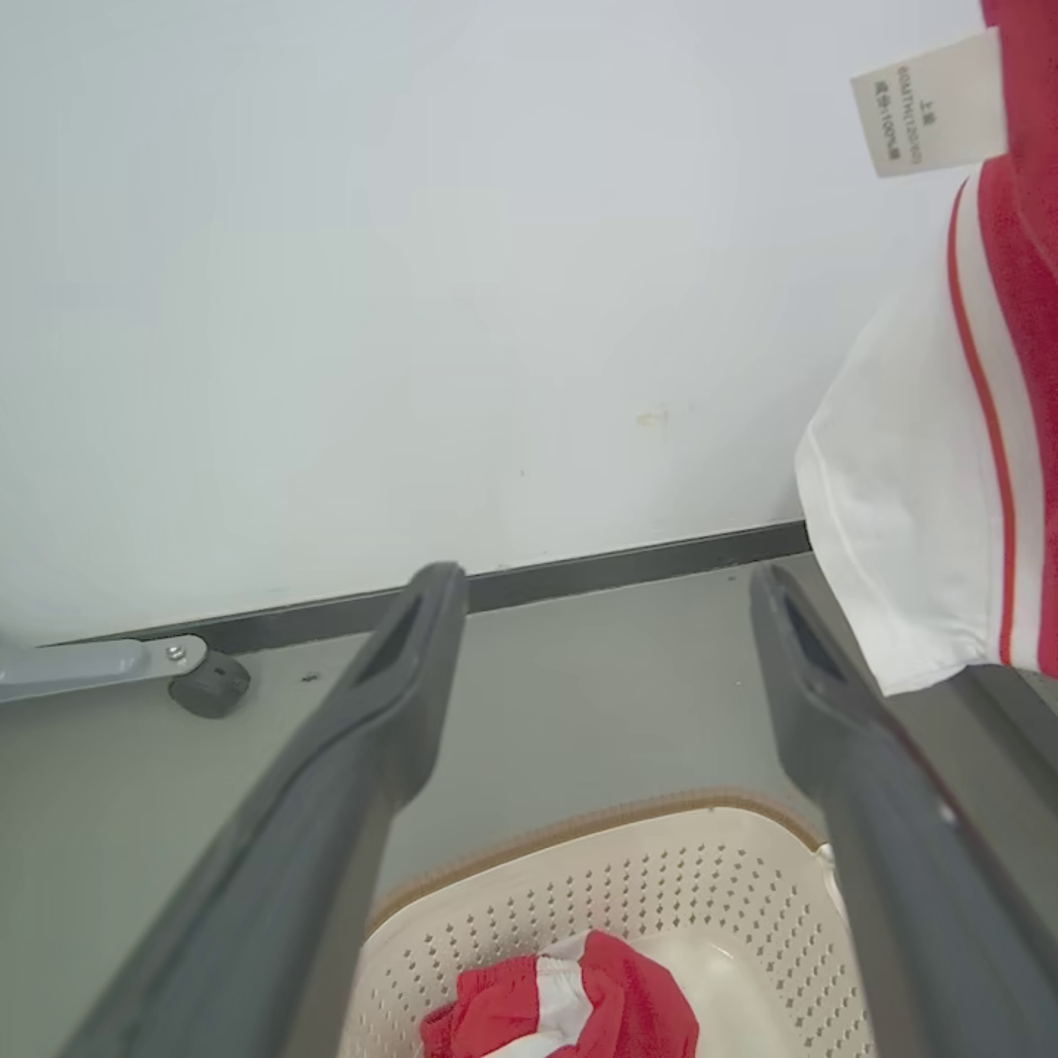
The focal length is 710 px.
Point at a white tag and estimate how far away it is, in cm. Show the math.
Pixel: (930, 102)
Endpoints: (862, 125), (1002, 91)
Size in the image = √((1002 - 862)² + (125 - 91)²) = 144 px
Actual size ≈ 3.0 cm
Depth = focal length × actual size / size in the image = 710 × 3.0 / 144 = 14.8 cm
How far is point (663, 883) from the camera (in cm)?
47.4
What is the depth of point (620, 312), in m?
0.593
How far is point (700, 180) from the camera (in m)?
0.542
